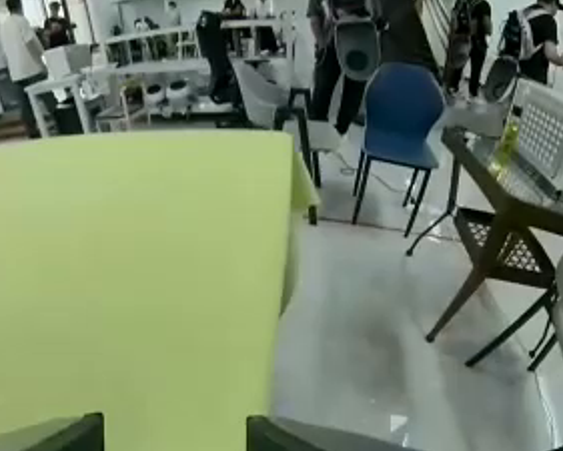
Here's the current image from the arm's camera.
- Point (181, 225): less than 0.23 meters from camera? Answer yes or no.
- No.
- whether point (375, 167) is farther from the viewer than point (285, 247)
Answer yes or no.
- Yes.
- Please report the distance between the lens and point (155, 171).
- 0.52 meters.
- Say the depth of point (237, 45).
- 3.68 meters.
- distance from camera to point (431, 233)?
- 2.22 meters.
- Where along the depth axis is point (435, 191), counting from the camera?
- 2.77 meters.
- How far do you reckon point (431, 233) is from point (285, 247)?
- 2.13 meters.
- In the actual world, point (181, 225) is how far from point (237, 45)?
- 4.01 meters.
